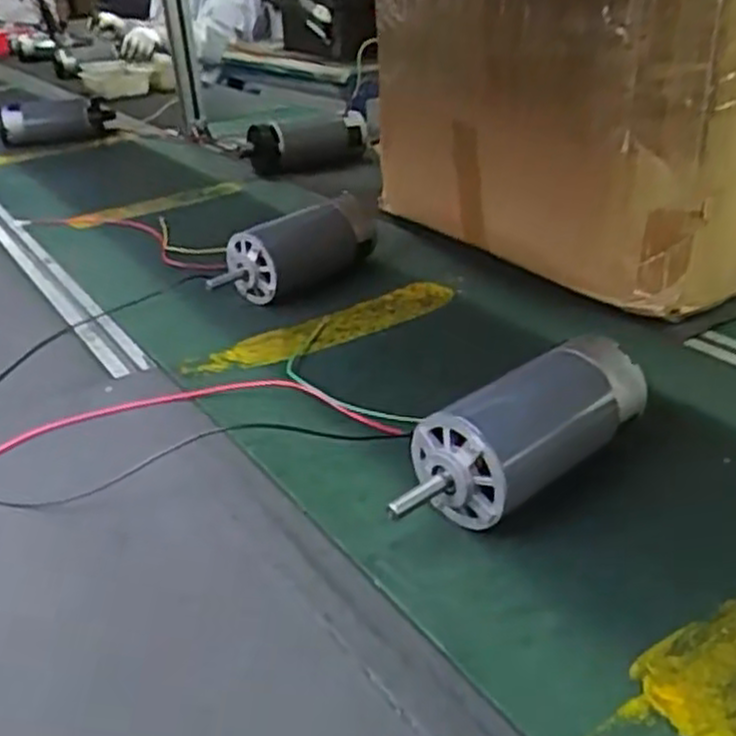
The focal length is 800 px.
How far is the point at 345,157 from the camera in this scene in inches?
57.27

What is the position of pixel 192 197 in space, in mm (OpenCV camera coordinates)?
(-273, -265, 1240)

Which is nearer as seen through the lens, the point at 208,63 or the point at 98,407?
the point at 98,407

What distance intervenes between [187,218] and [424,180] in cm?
38.7

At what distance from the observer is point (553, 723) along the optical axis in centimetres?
39.4

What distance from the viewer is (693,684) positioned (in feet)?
1.363

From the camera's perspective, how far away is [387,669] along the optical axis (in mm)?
425

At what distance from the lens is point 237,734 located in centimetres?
40.5

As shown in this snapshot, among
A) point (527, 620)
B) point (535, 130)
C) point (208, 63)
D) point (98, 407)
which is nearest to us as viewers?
point (527, 620)

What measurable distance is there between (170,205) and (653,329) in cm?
75.6

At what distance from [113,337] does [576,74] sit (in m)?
0.538

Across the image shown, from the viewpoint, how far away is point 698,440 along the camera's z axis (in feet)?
1.982

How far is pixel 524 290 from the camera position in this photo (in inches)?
33.23

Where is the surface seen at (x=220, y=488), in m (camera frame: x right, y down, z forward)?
(-0.105, 0.086, 0.566)

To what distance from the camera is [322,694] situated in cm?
41.9

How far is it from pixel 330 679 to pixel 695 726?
186 millimetres

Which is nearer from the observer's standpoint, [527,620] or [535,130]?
[527,620]

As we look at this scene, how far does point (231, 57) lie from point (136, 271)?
1.332 meters

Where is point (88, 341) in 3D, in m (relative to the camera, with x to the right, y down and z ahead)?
(-0.291, -0.027, 0.826)

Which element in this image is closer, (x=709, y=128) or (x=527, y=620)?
(x=527, y=620)

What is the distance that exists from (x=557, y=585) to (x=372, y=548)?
0.117m

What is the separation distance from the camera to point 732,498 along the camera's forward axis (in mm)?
551

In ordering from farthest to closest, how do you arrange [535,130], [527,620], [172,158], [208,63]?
[208,63] > [172,158] > [535,130] > [527,620]
